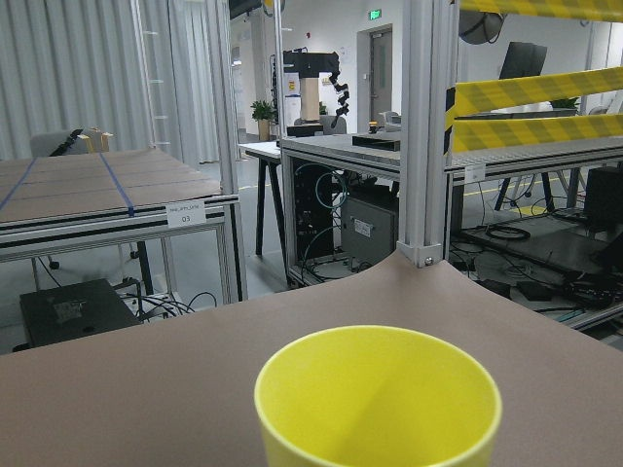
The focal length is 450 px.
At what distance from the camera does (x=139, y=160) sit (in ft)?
5.600

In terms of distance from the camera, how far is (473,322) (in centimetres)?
37.2

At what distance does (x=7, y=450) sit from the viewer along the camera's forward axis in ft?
0.824

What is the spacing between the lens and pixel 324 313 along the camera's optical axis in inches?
15.58

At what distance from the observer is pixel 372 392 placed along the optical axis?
0.184m

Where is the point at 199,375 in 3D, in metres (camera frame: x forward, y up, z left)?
(0.316, -0.098, 0.079)

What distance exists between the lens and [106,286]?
1755 mm

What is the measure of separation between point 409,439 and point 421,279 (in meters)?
0.281

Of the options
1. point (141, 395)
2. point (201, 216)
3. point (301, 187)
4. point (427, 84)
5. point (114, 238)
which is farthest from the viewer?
point (301, 187)

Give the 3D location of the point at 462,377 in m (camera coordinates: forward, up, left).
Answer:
(0.162, -0.051, -0.054)

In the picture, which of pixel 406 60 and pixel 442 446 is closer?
pixel 442 446

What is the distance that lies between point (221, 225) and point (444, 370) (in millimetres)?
902

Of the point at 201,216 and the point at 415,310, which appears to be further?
the point at 201,216

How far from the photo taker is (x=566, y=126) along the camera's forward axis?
1.564 metres

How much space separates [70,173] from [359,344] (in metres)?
1.497

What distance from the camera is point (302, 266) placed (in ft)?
8.370

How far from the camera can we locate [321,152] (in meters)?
1.964

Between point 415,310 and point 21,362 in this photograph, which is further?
point 415,310

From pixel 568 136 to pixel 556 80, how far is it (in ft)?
0.701

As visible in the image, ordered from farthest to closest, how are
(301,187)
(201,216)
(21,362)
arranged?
(301,187)
(201,216)
(21,362)

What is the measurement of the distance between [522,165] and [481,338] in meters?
1.260

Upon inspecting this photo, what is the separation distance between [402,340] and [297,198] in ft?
7.618

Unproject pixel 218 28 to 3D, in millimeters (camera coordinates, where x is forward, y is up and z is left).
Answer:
(923, 423, 190)
